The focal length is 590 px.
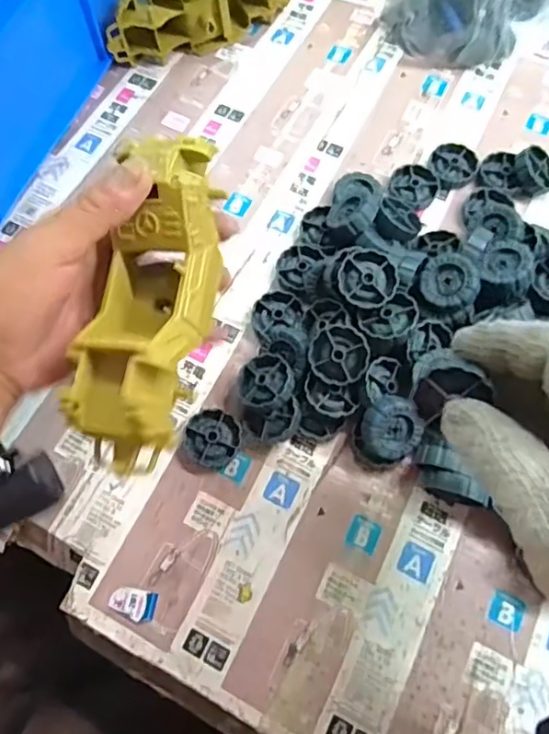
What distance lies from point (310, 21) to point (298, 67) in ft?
0.207

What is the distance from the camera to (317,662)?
1.203 feet

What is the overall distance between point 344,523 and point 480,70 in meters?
0.421

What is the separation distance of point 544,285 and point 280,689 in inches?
12.79

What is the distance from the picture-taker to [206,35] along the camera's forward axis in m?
0.533

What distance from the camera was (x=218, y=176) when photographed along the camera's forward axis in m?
0.494

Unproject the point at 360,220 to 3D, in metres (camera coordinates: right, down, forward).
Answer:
(0.063, -0.107, 0.431)

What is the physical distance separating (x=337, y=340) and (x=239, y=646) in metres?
0.200

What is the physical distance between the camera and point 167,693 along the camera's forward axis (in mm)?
373

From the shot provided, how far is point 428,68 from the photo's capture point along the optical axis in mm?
535

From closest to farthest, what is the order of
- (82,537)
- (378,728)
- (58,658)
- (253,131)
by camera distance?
1. (378,728)
2. (82,537)
3. (58,658)
4. (253,131)

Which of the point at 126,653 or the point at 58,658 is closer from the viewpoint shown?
the point at 126,653

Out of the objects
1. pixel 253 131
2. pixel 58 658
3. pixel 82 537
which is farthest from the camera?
pixel 253 131

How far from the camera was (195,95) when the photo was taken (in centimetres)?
53.0

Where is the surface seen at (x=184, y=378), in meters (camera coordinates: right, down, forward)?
(-0.066, 0.008, 0.430)

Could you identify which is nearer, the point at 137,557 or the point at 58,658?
the point at 137,557

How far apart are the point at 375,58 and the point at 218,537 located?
440mm

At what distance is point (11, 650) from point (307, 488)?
0.256 m

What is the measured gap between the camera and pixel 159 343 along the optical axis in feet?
0.907

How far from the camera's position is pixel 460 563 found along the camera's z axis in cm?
39.0

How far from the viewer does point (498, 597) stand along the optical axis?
0.383m

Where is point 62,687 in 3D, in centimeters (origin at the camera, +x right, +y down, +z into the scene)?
(-15.5, 23.2, 43.5)

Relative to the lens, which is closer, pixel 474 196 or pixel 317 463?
pixel 317 463
